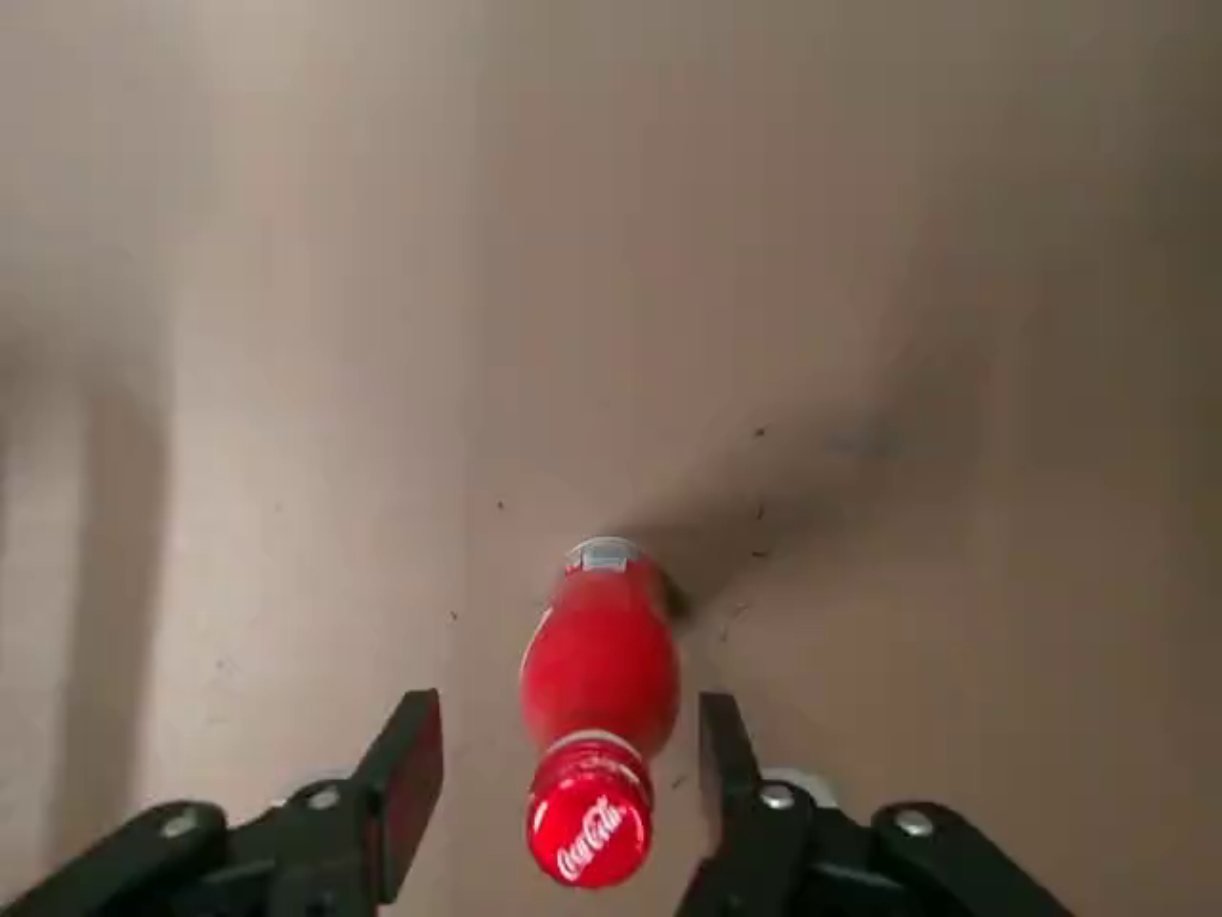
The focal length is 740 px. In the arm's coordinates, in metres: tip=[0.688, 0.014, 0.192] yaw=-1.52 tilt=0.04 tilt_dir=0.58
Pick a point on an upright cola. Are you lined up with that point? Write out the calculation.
Upright cola: pixel (596, 660)
Going straight down, the gripper lands at: (591, 617)
Offset right in the image ≈ 0.003 m
Offset up in the image ≈ -0.007 m
Image right, in the arm's axes = (cos(yaw), sin(yaw)) = (cos(-1.52), sin(-1.52)) = (0.051, -0.999)
Image up, in the arm's axes = (-sin(yaw), cos(yaw)) = (0.999, 0.051)
Move = offset right × image right + offset up × image up = 0.003 × (0.051, -0.999) + (-0.007) × (0.999, 0.051) = (-0.007, -0.003) m
Goal = tip + move = (0.688, 0.014) + (-0.007, -0.003) = (0.681, 0.011) m
Distance to move = √((-0.007)² + (-0.003)²) = 0.008 m
Lined up (within 0.02 m)? 0.008 < 0.02, so yes
